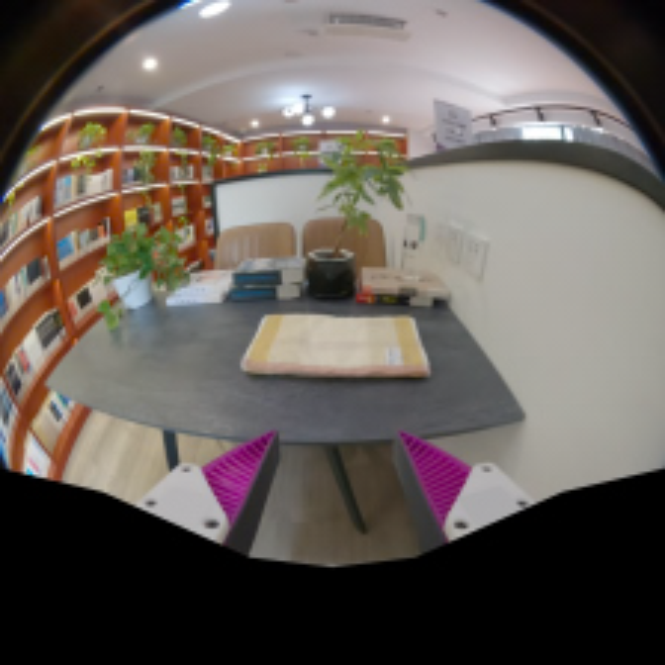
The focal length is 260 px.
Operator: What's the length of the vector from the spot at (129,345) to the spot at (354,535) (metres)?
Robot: 0.991m.
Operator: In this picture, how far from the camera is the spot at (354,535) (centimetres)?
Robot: 75.3cm.
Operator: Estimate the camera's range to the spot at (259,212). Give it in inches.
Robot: 63.6in.
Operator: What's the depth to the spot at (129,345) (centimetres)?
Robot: 52.6cm.
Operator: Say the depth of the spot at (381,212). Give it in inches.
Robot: 61.2in.
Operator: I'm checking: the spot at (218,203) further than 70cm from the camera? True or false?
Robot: True.
